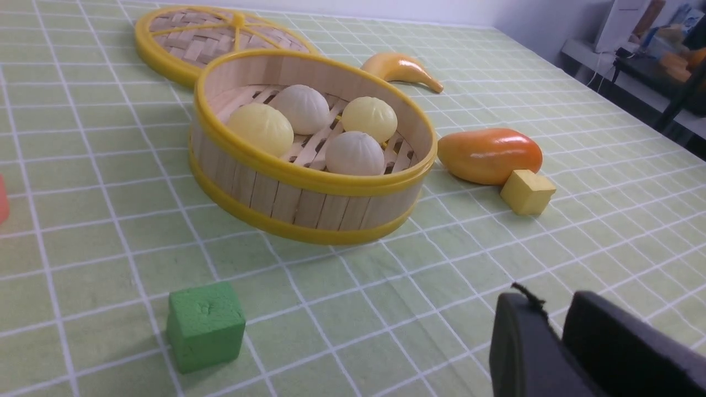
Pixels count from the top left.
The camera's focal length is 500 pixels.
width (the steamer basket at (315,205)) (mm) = 189
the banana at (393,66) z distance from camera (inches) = 26
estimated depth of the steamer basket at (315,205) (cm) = 38
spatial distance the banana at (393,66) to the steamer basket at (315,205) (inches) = 14
